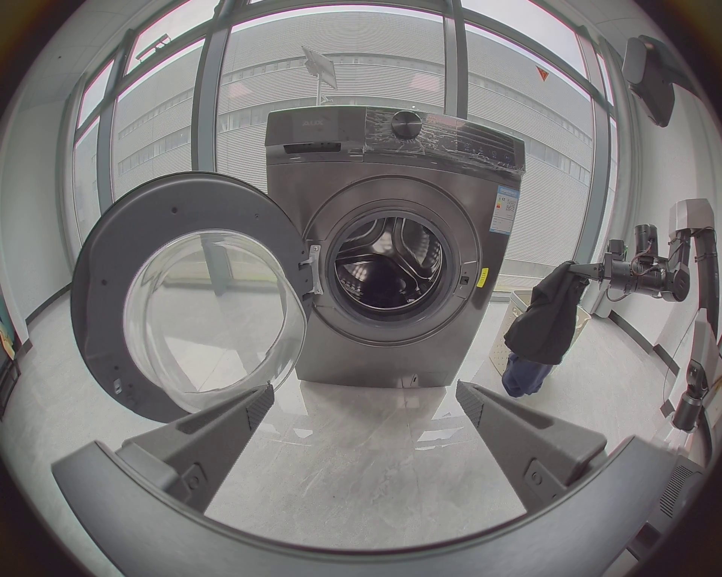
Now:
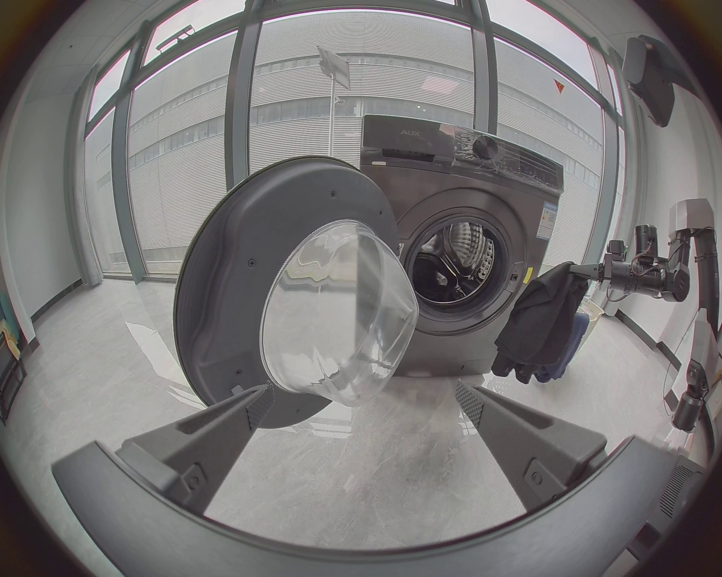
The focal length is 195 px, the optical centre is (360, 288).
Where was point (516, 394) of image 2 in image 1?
hidden
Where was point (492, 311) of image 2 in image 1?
[443, 319]
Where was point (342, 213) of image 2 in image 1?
[194, 225]
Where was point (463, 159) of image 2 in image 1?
[376, 142]
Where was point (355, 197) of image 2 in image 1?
[209, 206]
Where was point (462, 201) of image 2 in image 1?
[384, 193]
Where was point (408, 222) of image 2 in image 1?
[322, 222]
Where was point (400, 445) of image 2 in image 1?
[333, 459]
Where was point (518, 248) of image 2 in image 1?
[466, 245]
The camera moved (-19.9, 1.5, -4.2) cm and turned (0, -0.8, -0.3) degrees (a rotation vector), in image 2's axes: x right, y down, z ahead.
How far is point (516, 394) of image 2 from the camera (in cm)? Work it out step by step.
In image 1: hidden, so can't triangulate
Estimated depth: about 62.3 cm
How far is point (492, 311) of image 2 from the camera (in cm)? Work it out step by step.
In image 1: (443, 319)
Lens distortion: too large to triangulate
Estimated depth: about 57.4 cm
